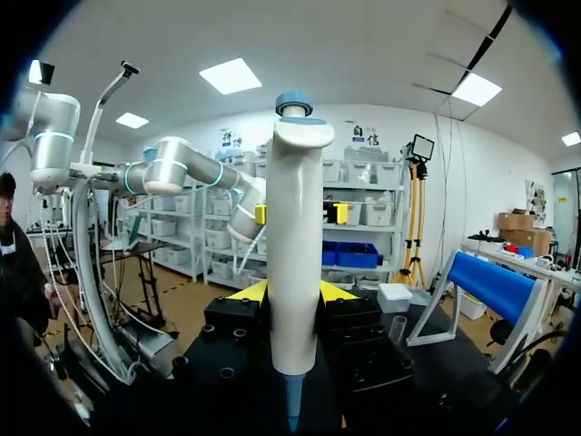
- What's the range from the camera to the spot at (176, 109)? (Unit: m)
= 2.37
- How far away from the viewer does the spot at (178, 258) sit? (Unit: m)
= 2.52
- If I'm looking through this camera, how far away is the spot at (206, 214)? (Unit: m)
= 2.27
- Give me the depth of the spot at (433, 243). (Unit: m)
= 2.07
- If you measured straight from the spot at (408, 76) to the spot at (446, 130) with a ruler, what would you get? (Unit: m)
= 1.17
- How far away from the viewer does the spot at (408, 76) sit? (Unit: m)
= 1.46
- Along the viewing direction, how far away is the spot at (155, 300)? (Unit: m)
= 1.20
- How far into the scene is the spot at (446, 130), counting from the camera? (Unit: m)
= 2.00
